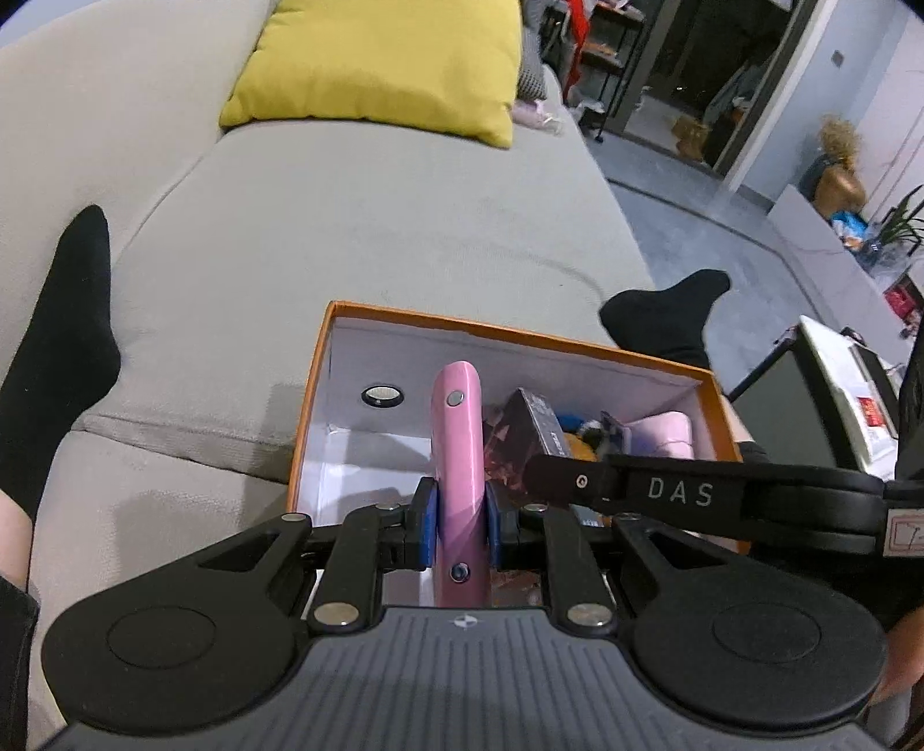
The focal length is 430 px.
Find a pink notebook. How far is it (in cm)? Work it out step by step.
Pixel: (458, 462)
Edges: (437, 485), (484, 484)
Size in the image = √((484 − 437)² + (485 − 484)²) = 47 px
True size ≈ 1.5 cm
Distance from the camera = focal length × true size / size in the image = 430 × 1.5 / 47 = 13.7 cm
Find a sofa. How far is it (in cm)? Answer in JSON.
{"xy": [376, 230], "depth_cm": 38.2}
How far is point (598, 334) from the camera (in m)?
0.389
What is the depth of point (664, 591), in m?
0.061
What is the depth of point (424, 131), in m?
0.520
